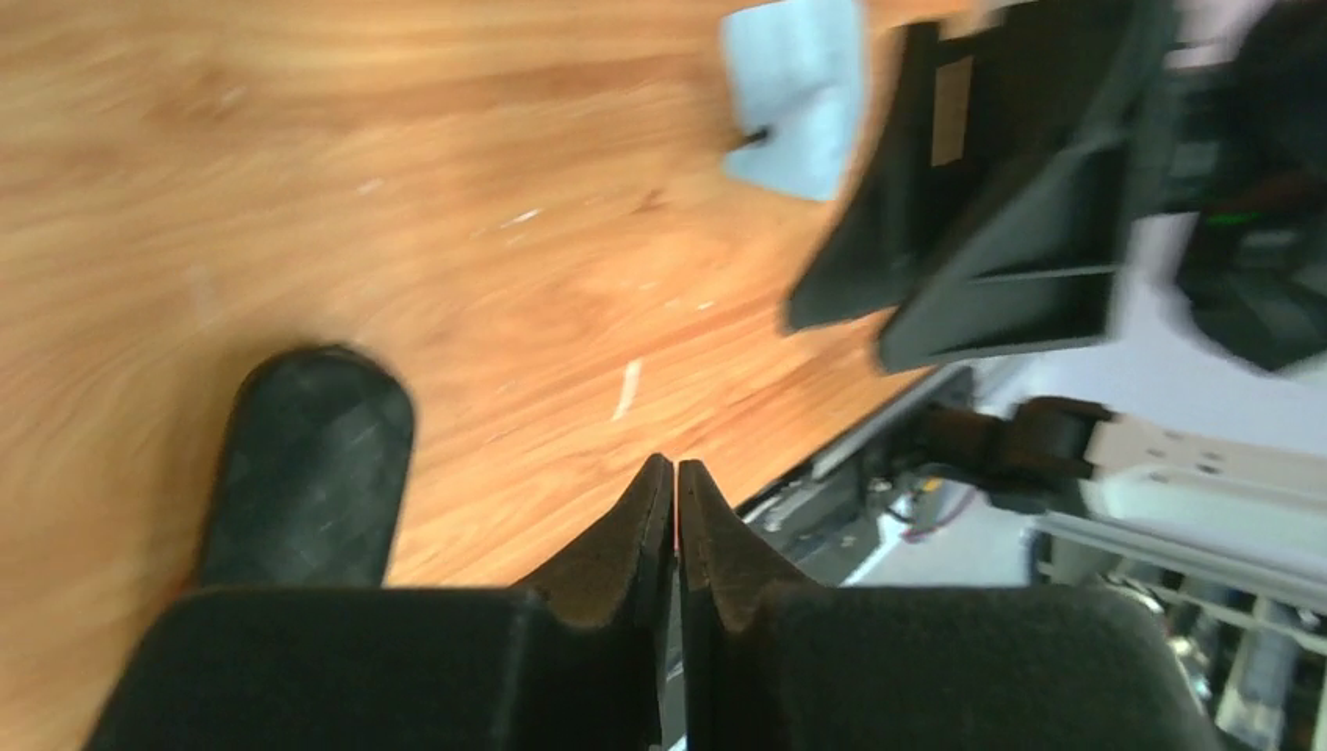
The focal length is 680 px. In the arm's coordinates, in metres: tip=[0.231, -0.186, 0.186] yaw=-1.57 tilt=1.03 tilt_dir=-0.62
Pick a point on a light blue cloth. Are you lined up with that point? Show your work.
Light blue cloth: pixel (794, 39)
Where the gripper would land if lowered straight down: (398, 395)
Gap right in the picture ≈ 0.247 m
Gap up in the picture ≈ 0.203 m
Picture right, in the arm's axes = (cos(yaw), sin(yaw)) = (cos(-1.57), sin(-1.57)) = (0.001, -1.000)
Picture up, in the arm's axes = (-sin(yaw), cos(yaw)) = (1.000, 0.001)
Move = gap right * picture right + gap up * picture up = 0.247 * (0.001, -1.000) + 0.203 * (1.000, 0.001) = (0.203, -0.247) m
New position = tip + move = (0.231, -0.186) + (0.203, -0.247) = (0.434, -0.433) m
Distance to move = sqrt(0.203^2 + (-0.247)^2) = 0.320 m
Lined up (within 0.02 m)? 0.320 >= 0.02, so no
